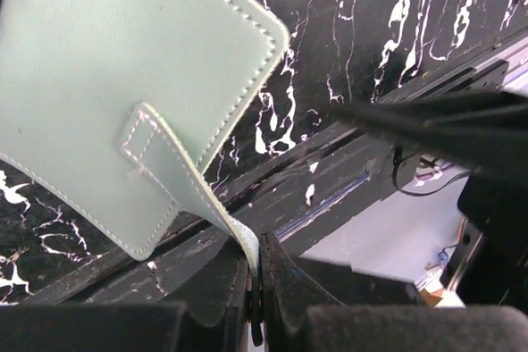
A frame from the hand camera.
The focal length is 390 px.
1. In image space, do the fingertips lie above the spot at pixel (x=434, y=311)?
Yes.
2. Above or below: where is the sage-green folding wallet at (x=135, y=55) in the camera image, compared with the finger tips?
The sage-green folding wallet at (x=135, y=55) appears above the finger tips in the camera image.
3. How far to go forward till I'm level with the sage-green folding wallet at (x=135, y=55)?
40 mm in the pointing direction.
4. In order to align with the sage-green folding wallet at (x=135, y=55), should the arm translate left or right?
left
